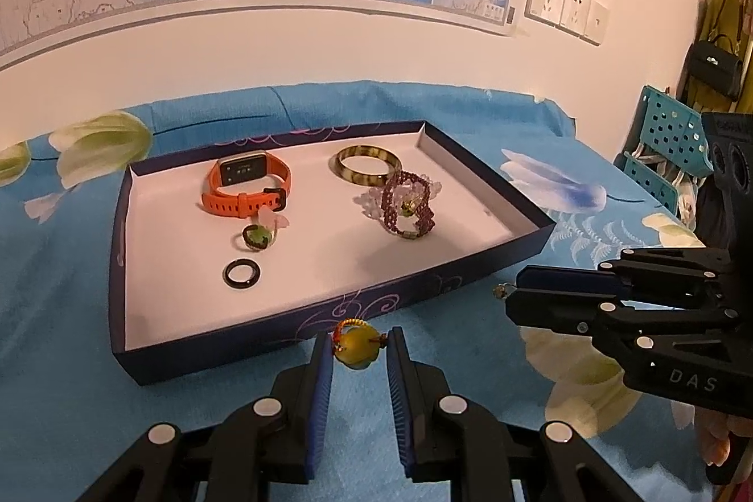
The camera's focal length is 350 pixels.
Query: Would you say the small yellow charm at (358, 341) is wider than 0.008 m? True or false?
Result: True
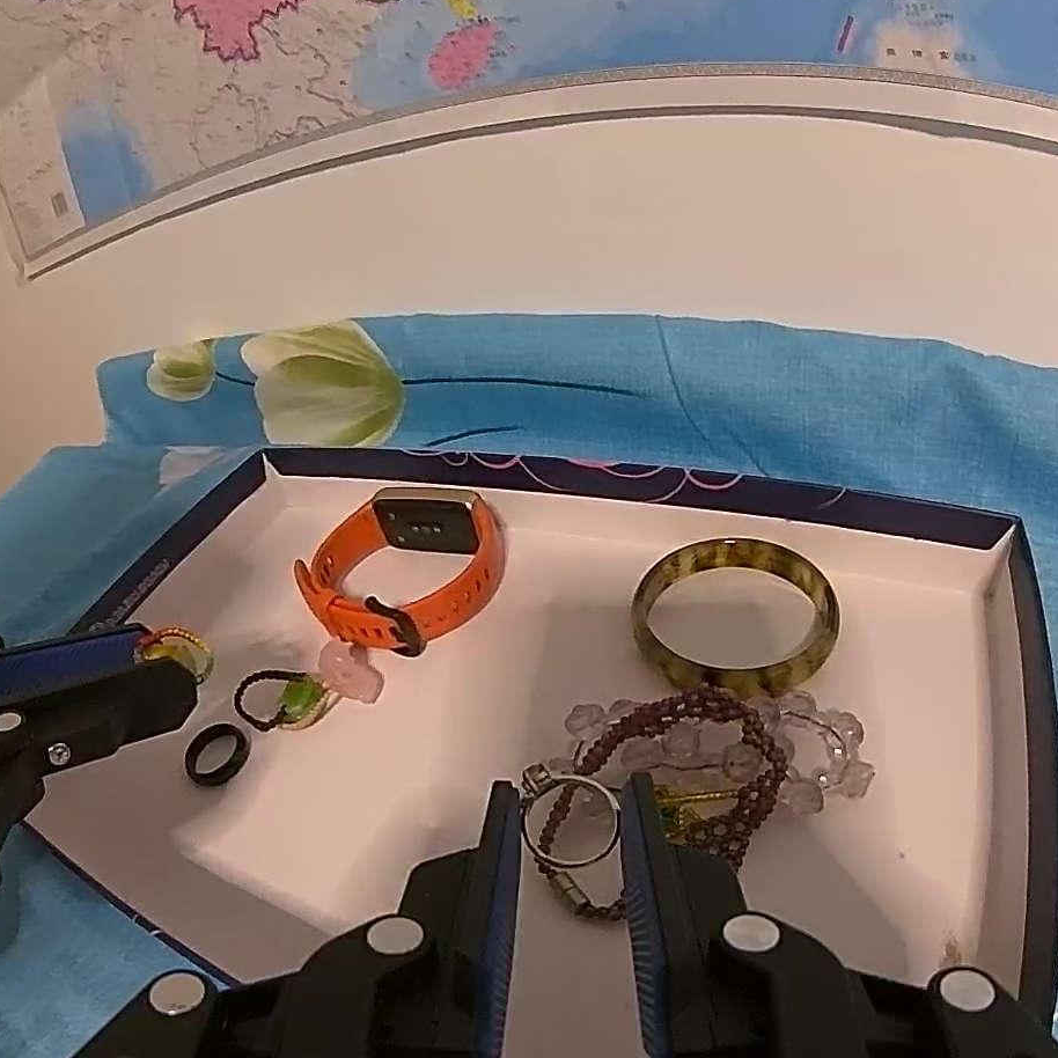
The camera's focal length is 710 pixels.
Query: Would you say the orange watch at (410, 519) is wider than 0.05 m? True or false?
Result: True
